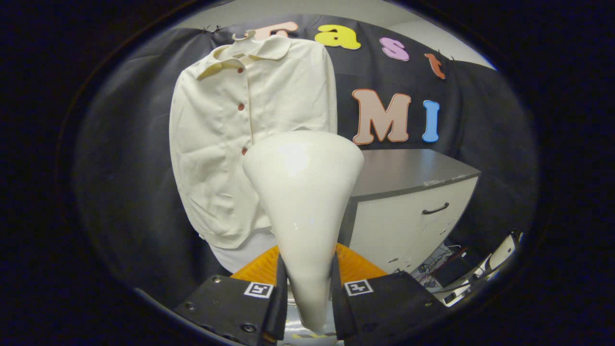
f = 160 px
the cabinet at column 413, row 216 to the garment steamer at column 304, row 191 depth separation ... 0.174 m
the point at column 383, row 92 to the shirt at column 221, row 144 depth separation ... 0.300 m
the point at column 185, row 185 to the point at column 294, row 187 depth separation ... 0.153 m
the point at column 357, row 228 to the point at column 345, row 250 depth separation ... 0.147 m
